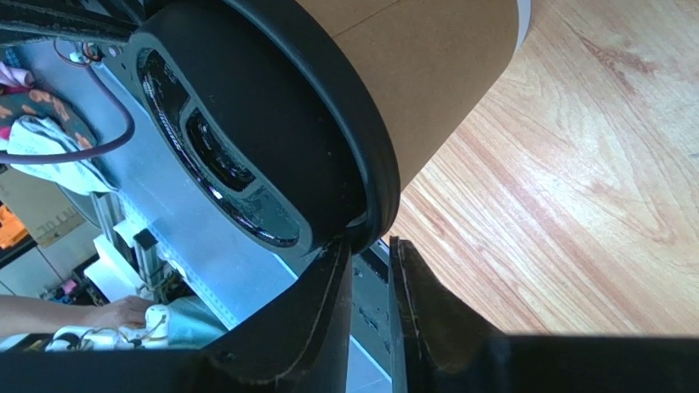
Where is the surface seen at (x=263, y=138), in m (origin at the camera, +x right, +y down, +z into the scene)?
(-0.019, -0.013, 0.120)

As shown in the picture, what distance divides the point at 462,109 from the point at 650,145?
6.6 cm

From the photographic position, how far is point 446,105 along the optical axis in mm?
148

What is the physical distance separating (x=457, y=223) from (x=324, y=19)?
17.4cm

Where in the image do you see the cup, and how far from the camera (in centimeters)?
(344, 45), 12.3 centimeters

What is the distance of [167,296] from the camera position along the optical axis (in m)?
1.09

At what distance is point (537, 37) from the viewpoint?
0.584 ft

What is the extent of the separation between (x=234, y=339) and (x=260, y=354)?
1.0cm

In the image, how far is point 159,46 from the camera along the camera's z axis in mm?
126

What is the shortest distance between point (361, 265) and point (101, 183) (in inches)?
22.45

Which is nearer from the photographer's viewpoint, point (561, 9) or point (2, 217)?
point (561, 9)

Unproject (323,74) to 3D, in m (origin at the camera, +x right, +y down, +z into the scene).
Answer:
(-0.005, -0.026, 0.116)

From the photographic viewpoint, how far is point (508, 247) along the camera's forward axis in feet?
0.85

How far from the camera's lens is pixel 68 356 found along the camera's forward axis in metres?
0.04

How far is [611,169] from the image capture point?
0.621ft

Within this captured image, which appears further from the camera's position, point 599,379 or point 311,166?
point 311,166

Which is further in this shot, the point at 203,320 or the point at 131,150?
the point at 203,320

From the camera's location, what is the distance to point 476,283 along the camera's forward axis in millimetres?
297
